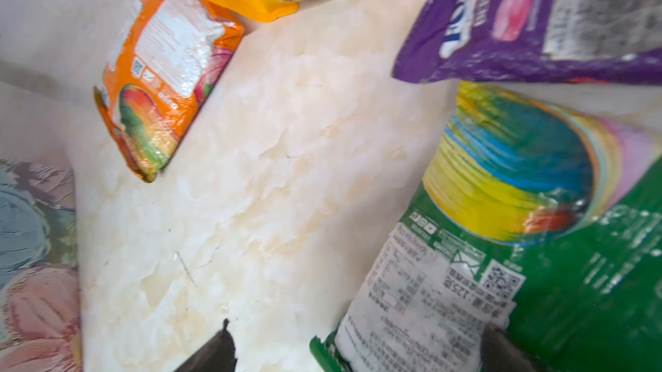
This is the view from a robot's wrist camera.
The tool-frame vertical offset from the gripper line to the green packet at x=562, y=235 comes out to 4 cm up.
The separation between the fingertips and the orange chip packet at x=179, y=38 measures 23 cm.
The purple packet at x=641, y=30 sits 13 cm from the gripper's fingertips.
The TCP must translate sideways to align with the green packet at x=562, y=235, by 7 cm right.
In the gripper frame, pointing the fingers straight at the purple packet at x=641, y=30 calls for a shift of 9 cm right and 9 cm up.
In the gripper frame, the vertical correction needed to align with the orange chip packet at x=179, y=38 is 10 cm up.
